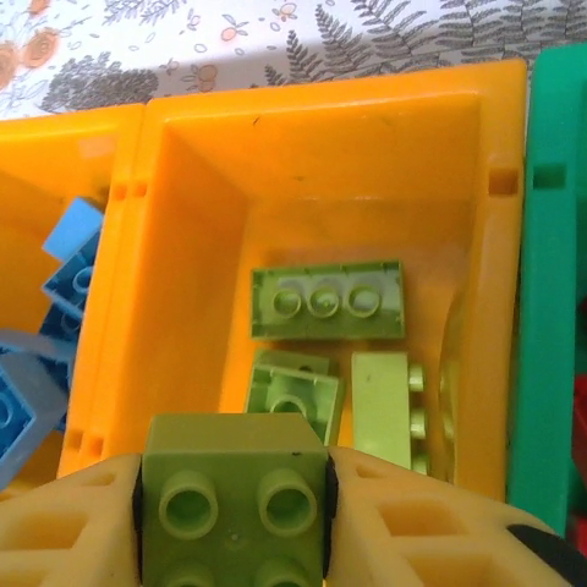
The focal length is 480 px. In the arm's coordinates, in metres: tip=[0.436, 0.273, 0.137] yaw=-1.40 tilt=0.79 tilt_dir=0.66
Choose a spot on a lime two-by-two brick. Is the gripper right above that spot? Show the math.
Lime two-by-two brick: pixel (235, 487)
Going straight down, the gripper lands at: (232, 475)
Error right in the image ≈ 0.006 m
Error up in the image ≈ -0.001 m
Image right, in the arm's axes = (cos(yaw), sin(yaw)) = (cos(-1.40), sin(-1.40)) = (0.170, -0.985)
Image up, in the arm's axes = (-sin(yaw), cos(yaw)) = (0.985, 0.170)
Move = error right × image right + error up × image up = 0.006 × (0.170, -0.985) + (-0.001) × (0.985, 0.170) = (0.000, -0.006) m
New position = tip + move = (0.436, 0.273) + (0.000, -0.006) = (0.436, 0.267) m
Length of the move = √(0.000² + (-0.006)²) = 0.006 m
Lined up (within 0.02 m)? 0.006 < 0.02, so yes
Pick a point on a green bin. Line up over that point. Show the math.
Green bin: pixel (553, 245)
Going straight down, the gripper lands at: (232, 475)
Error right in the image ≈ 0.067 m
Error up in the image ≈ 0.048 m
Image right, in the arm's axes = (cos(yaw), sin(yaw)) = (cos(-1.40), sin(-1.40)) = (0.170, -0.985)
Image up, in the arm's axes = (-sin(yaw), cos(yaw)) = (0.985, 0.170)
Move = error right × image right + error up × image up = 0.067 × (0.170, -0.985) + 0.048 × (0.985, 0.170) = (0.059, -0.058) m
New position = tip + move = (0.436, 0.273) + (0.059, -0.058) = (0.495, 0.215) m
Length of the move = √(0.059² + (-0.058)²) = 0.083 m
Lined up before the move (within 0.02 m)? 0.083 ≥ 0.02, so no
